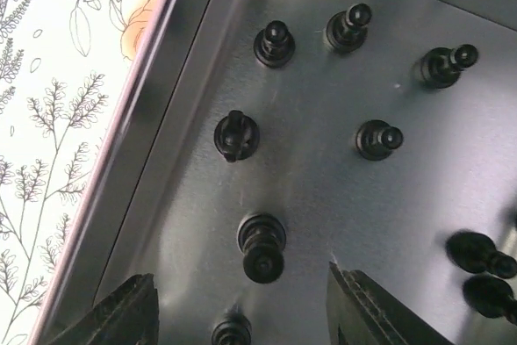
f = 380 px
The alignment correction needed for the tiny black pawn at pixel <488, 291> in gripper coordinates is 3.6 inches right and 1.4 inches down.
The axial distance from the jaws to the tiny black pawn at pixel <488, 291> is 1.5 inches.
